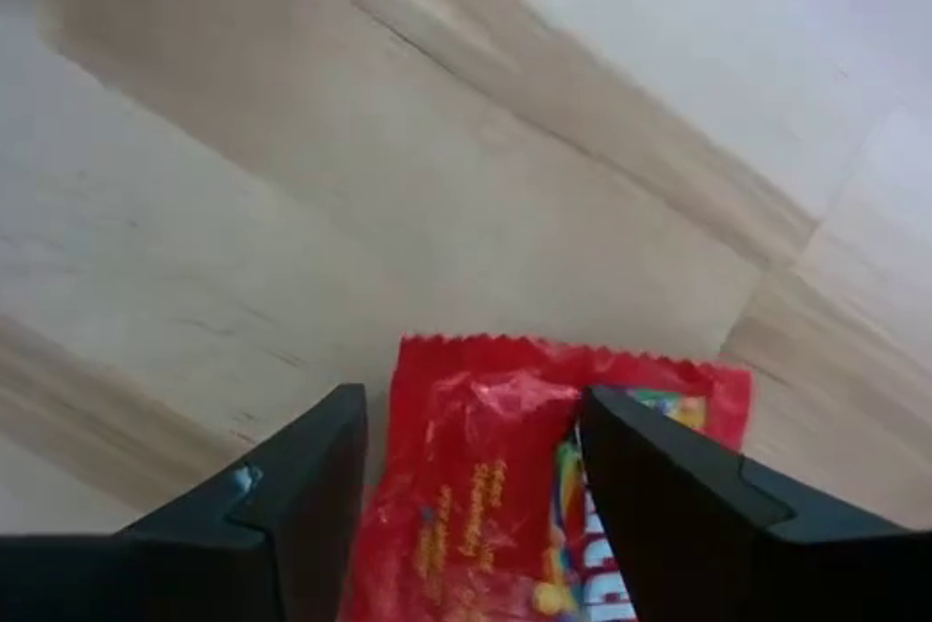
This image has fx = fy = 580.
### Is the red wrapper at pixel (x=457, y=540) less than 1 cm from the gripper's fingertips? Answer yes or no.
no

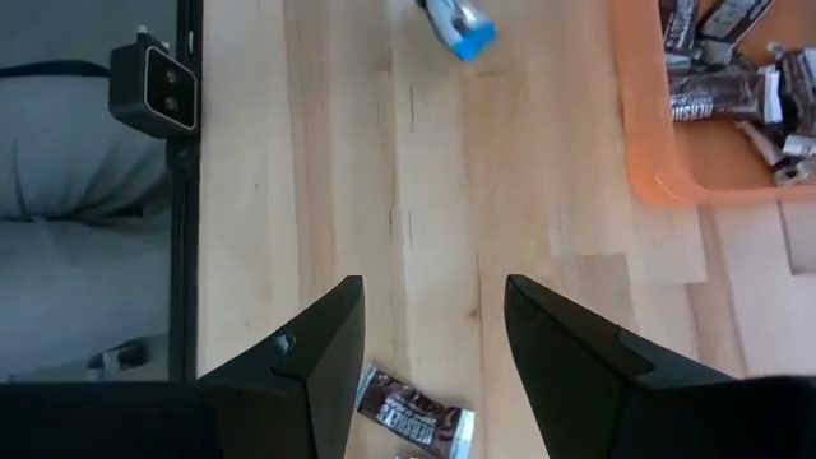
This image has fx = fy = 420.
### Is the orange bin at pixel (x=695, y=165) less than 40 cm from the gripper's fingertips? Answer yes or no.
yes

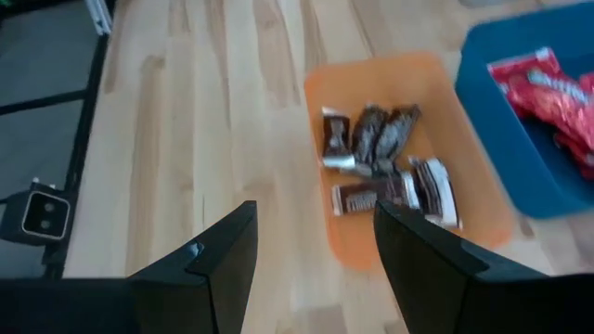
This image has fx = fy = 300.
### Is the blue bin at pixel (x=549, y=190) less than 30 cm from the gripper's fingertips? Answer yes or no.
yes

